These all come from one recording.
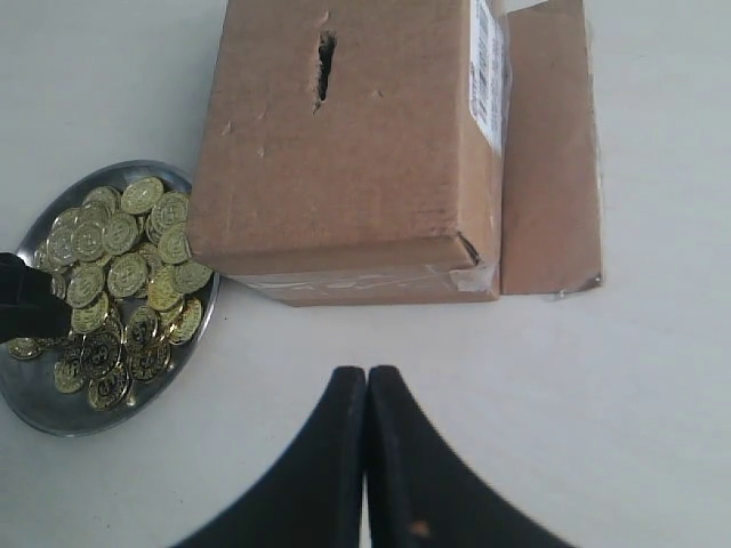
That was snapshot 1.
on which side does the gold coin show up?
left
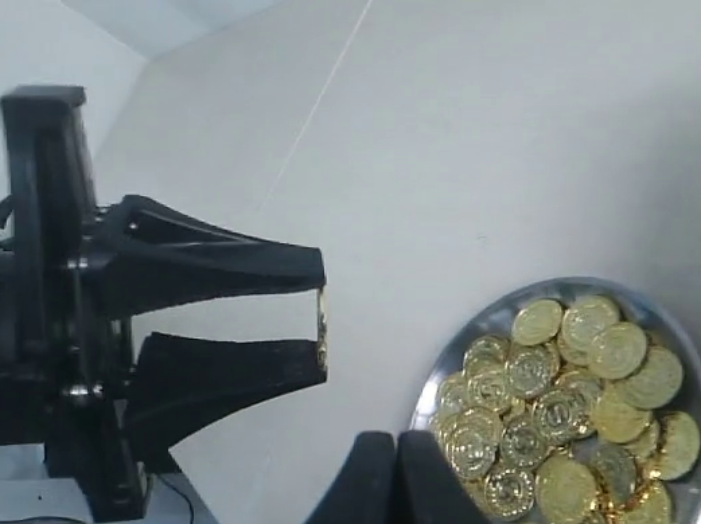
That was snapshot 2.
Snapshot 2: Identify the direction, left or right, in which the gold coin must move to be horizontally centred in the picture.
left
